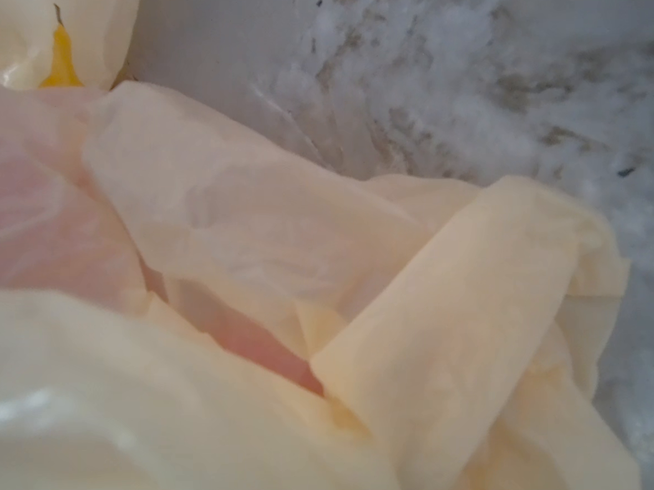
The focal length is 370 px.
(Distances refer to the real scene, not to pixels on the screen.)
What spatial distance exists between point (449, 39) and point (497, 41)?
0.01 meters

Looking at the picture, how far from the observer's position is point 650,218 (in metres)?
0.08

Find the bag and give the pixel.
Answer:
[259, 266]

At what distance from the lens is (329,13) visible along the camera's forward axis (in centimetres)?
12.3

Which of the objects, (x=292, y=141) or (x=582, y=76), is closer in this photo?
(x=582, y=76)

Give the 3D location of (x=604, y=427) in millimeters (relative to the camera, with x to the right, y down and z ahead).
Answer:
(74, 46, 89)

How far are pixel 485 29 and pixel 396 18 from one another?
2.7cm

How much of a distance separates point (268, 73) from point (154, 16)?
6.5cm

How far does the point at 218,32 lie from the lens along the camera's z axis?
0.499ft

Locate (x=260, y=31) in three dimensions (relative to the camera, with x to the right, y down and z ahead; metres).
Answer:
(-0.023, -0.072, 0.141)

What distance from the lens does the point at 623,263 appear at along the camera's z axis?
8.6cm

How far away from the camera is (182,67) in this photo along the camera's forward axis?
0.17 metres

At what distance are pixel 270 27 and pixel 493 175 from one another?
0.305 ft

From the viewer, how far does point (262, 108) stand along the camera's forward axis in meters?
0.15

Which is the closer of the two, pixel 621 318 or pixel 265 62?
pixel 621 318

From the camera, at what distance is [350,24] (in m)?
0.12

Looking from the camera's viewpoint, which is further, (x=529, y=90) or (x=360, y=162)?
(x=360, y=162)

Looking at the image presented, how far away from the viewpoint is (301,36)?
0.429 ft
